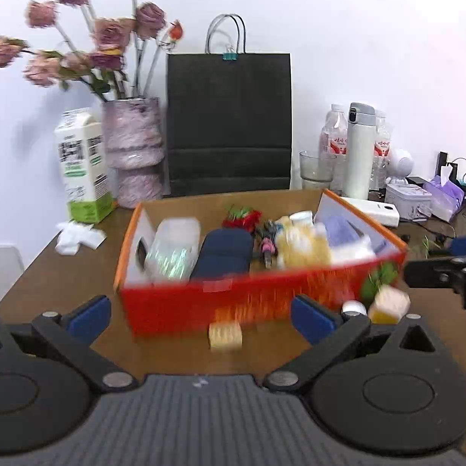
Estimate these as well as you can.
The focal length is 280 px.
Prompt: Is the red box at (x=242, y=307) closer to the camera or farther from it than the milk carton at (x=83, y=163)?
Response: Closer

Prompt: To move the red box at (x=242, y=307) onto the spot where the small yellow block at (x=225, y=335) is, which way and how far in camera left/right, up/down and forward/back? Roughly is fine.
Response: 17 mm to the left / 28 mm down / 4 mm back

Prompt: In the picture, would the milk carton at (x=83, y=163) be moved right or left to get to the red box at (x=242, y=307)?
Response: Right

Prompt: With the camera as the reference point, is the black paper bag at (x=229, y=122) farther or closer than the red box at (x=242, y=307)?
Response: Farther

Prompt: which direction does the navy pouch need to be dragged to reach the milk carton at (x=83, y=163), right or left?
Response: Left

